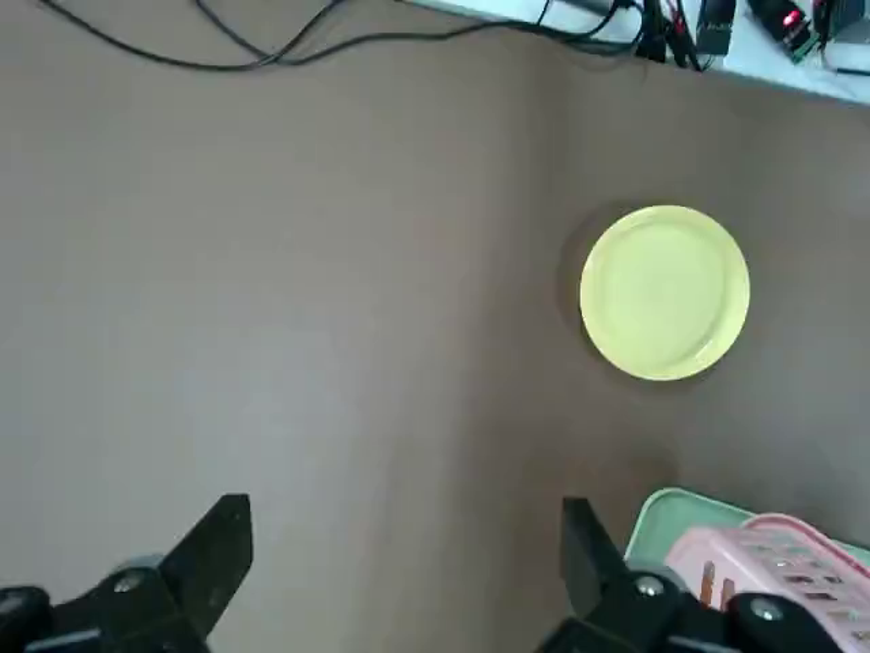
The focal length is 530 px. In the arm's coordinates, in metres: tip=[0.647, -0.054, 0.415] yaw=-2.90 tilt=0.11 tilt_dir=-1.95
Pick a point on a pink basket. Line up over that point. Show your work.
Pink basket: pixel (825, 577)
Going straight down, the gripper lands at: (412, 365)
Error right in the picture: about 0.262 m
Error up in the picture: about -0.111 m
Picture right, in the arm's axes = (cos(yaw), sin(yaw)) = (cos(-2.90), sin(-2.90)) = (-0.971, -0.239)
Picture up, in the arm's axes = (-sin(yaw), cos(yaw)) = (0.239, -0.971)
Move = error right * picture right + error up * picture up = 0.262 * (-0.971, -0.239) + (-0.111) * (0.239, -0.971) = (-0.281, 0.045) m
New position = tip + move = (0.647, -0.054) + (-0.281, 0.045) = (0.366, -0.009) m
Distance to move = sqrt((-0.281)^2 + 0.045^2) = 0.285 m
Lined up already (within 0.02 m)? 0.285 >= 0.02, so no
